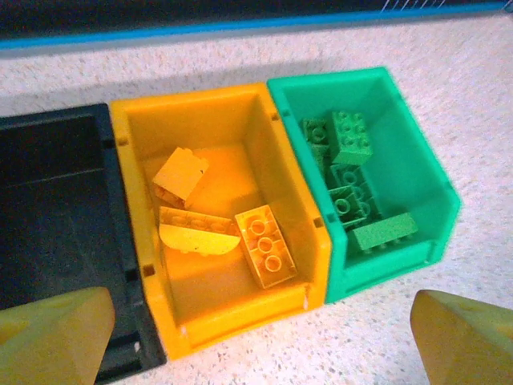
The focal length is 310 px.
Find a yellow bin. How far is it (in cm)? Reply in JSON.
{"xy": [205, 298], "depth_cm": 25.4}
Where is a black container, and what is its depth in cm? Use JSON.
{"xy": [66, 241], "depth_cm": 25.0}
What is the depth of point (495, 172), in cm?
37.0
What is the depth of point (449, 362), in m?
0.07
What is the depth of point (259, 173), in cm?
28.4
